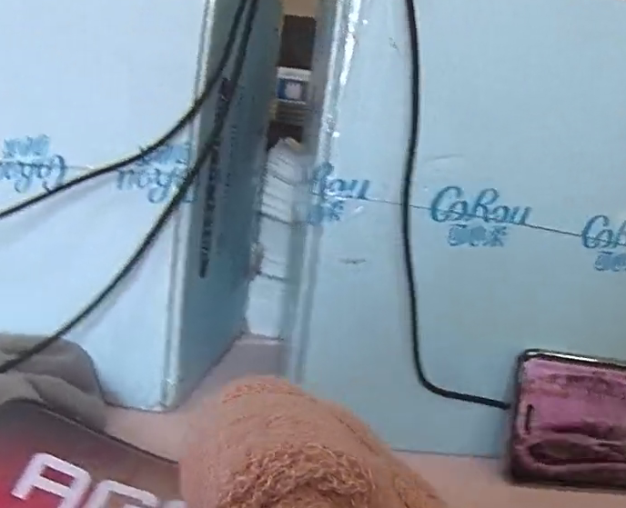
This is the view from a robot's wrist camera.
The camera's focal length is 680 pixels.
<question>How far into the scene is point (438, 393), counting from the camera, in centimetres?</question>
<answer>About 35.8cm.</answer>
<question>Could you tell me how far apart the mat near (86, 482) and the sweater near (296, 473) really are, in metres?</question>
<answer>About 0.196m.</answer>
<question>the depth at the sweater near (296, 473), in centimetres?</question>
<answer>About 11.9cm.</answer>
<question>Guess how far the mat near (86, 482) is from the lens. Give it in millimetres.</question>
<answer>About 278mm.</answer>
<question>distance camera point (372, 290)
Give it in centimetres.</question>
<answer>About 35.0cm.</answer>
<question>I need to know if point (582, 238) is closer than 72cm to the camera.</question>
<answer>Yes.</answer>
